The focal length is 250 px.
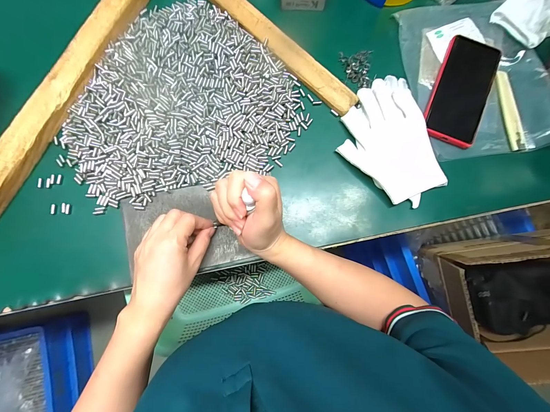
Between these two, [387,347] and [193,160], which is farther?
[193,160]

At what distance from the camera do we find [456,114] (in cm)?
36.0

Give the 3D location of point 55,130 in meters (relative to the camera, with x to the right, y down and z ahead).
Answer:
(-0.305, -0.105, 0.350)

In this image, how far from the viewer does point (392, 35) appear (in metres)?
0.398

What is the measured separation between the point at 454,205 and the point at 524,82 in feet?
0.711

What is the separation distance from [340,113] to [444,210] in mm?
199

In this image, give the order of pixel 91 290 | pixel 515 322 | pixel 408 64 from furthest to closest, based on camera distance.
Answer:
pixel 515 322 → pixel 408 64 → pixel 91 290

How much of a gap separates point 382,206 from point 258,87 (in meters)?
0.244

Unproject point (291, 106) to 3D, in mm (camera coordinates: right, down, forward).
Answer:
(23, -145, 366)

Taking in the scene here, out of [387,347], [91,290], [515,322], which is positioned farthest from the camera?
[515,322]

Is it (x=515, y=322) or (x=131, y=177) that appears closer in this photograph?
(x=131, y=177)

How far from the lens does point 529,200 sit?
0.359 m

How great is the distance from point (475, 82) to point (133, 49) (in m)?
0.500

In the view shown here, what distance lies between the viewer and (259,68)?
0.368 metres

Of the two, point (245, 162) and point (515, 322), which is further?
point (515, 322)

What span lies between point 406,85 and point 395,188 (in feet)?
0.507

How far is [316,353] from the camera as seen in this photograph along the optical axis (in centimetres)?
20.3

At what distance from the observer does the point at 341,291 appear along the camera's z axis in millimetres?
294

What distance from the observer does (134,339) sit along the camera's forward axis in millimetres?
258

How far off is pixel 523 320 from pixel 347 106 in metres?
0.558

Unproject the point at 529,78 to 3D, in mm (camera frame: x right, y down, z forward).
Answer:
(372, -187, 368)

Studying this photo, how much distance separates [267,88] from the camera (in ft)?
1.210

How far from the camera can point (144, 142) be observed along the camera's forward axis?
342mm
